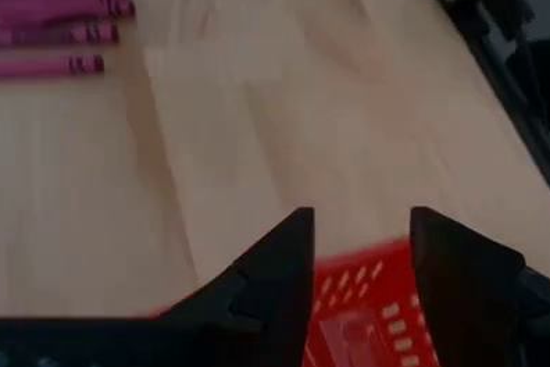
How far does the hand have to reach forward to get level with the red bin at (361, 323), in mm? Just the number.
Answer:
68
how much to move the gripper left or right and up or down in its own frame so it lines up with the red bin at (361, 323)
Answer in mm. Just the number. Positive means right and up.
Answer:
[4, -86]
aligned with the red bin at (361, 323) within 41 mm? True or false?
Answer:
false
